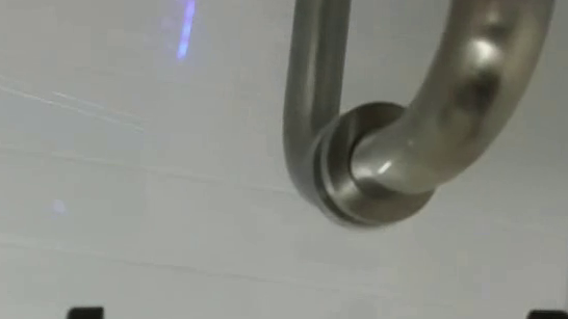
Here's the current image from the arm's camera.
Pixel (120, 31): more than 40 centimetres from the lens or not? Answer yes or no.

Yes.

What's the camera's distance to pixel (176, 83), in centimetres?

Approximately 76.8 centimetres.

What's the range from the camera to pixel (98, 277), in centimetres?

Approximately 72.2 centimetres.

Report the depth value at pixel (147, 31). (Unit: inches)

Approximately 30.2 inches.

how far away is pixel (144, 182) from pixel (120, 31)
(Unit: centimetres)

Approximately 15.2 centimetres.

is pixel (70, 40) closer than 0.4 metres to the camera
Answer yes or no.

No.

